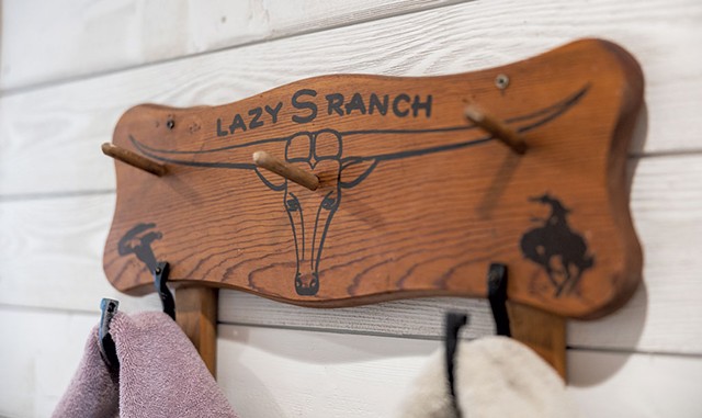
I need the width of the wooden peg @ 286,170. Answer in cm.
1.3

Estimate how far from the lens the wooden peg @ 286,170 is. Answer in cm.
93.8

